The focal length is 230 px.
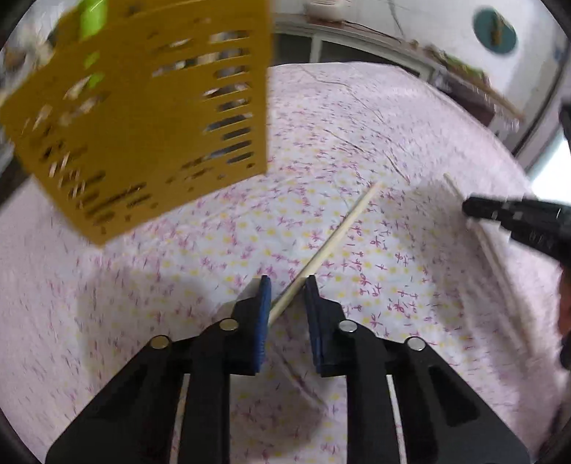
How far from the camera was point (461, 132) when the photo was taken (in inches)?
10.76

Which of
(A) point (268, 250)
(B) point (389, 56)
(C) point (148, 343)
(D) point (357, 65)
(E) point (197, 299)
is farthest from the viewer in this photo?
(B) point (389, 56)

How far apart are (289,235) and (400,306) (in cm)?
8.9

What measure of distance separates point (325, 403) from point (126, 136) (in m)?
0.181

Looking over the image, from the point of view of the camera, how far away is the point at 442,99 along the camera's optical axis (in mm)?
329

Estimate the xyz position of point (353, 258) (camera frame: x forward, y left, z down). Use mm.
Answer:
(145, -45, 17)

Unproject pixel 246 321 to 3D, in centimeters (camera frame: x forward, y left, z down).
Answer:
(8.5, 1.5, 3.6)

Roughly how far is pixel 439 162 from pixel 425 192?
0.073m

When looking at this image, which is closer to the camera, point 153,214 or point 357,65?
point 153,214

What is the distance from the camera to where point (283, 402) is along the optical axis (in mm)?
97

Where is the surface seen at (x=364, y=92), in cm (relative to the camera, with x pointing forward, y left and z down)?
(27.7, -11.7, -20.8)

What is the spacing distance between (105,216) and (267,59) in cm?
14.3

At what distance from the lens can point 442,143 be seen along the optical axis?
23.8 centimetres

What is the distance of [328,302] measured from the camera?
0.323 feet

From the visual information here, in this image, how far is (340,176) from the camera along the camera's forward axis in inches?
7.17

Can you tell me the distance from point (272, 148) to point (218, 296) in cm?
13.4

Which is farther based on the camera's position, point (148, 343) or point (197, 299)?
point (197, 299)

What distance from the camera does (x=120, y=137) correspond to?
89mm

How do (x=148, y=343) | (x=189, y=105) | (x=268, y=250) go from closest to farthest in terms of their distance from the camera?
(x=148, y=343), (x=189, y=105), (x=268, y=250)

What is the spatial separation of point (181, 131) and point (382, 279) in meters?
0.155

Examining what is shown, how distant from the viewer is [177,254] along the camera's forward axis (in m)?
0.136

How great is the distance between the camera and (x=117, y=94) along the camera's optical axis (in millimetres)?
70

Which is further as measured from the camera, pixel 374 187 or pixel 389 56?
pixel 389 56
